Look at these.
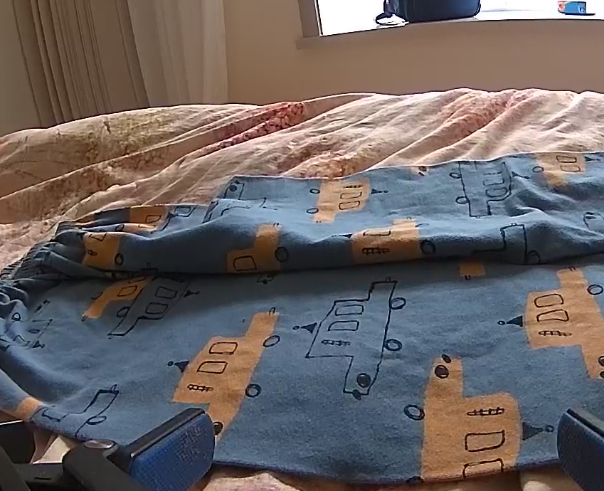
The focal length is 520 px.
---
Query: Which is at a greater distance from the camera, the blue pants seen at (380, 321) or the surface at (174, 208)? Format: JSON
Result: {"value": "surface at (174, 208)"}
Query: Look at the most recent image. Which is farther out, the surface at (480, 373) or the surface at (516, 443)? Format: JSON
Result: {"value": "surface at (480, 373)"}
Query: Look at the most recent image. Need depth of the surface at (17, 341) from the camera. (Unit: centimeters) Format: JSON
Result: {"value_cm": 33.0}
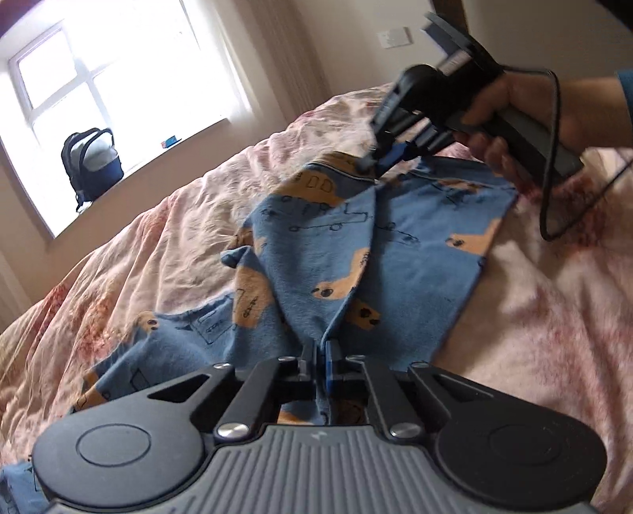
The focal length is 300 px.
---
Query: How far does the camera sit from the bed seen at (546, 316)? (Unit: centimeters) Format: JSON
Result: {"value_cm": 13.6}
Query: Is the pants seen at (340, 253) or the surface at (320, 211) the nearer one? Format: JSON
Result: {"value": "pants seen at (340, 253)"}
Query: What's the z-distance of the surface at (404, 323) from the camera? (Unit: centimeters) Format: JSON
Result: {"value_cm": 16.9}
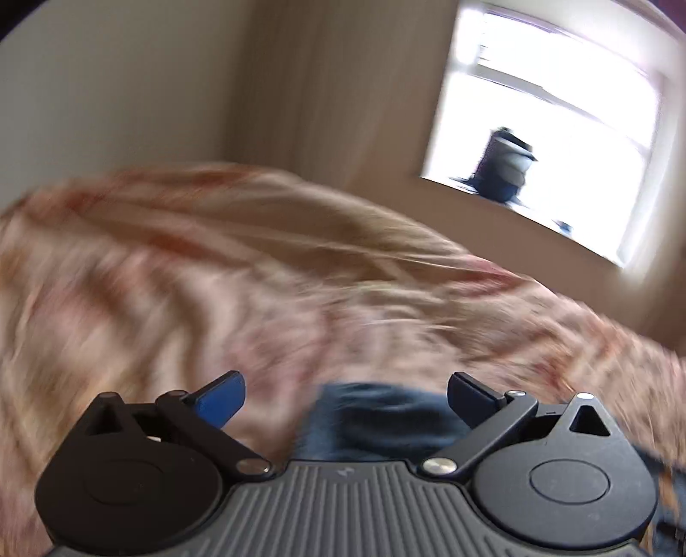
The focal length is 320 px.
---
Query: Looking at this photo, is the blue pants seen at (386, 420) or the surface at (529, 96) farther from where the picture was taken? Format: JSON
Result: {"value": "surface at (529, 96)"}
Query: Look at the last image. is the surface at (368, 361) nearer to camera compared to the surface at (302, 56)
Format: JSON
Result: {"value": true}
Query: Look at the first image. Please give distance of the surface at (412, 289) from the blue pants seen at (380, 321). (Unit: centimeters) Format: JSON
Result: {"value_cm": 3.4}
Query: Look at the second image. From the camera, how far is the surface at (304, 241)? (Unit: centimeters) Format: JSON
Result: {"value_cm": 24.9}
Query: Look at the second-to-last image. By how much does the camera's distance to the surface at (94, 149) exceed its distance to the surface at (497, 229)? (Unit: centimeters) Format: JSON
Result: {"value_cm": 95.3}
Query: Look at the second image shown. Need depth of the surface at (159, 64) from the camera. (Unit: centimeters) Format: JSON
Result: {"value_cm": 153.4}
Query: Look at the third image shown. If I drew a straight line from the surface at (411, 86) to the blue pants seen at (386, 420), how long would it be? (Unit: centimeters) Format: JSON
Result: {"value_cm": 173.9}
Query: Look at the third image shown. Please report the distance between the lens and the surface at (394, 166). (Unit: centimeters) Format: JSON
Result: {"value_cm": 163.4}
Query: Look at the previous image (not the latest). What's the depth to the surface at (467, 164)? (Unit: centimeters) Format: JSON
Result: {"value_cm": 26.9}
